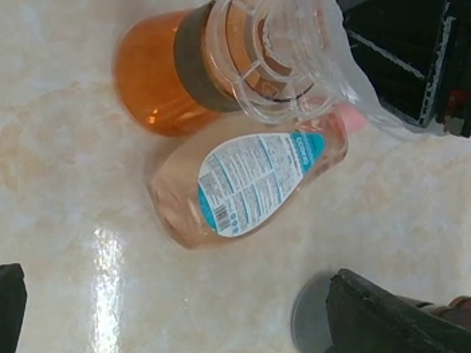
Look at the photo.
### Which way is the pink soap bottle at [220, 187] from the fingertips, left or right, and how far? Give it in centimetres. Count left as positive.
-3.4

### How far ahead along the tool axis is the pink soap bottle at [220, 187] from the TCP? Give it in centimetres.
17.2

